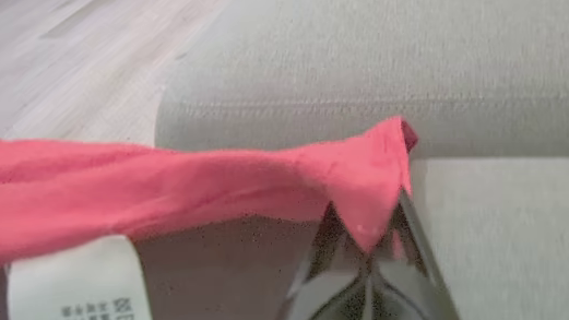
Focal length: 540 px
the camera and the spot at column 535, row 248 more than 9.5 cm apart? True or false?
true
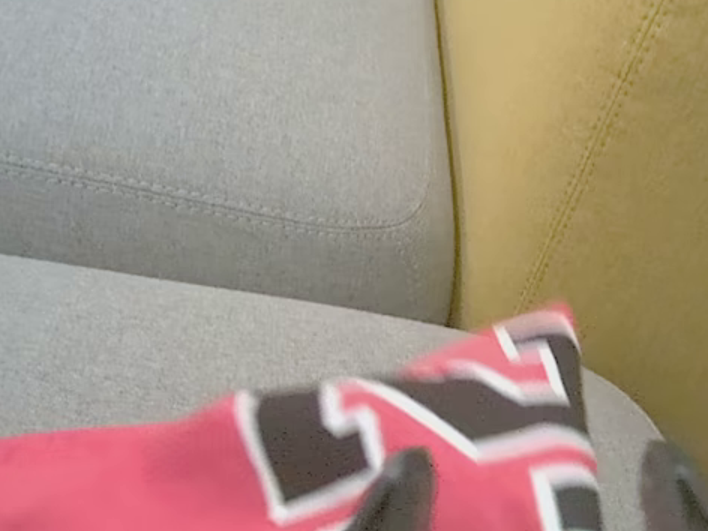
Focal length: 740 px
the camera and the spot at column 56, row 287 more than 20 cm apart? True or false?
true
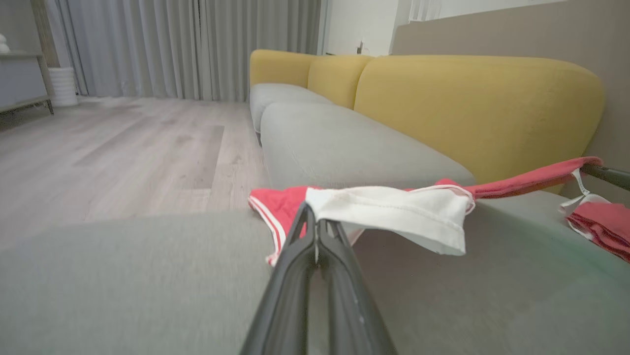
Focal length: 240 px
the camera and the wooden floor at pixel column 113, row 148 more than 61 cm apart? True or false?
true
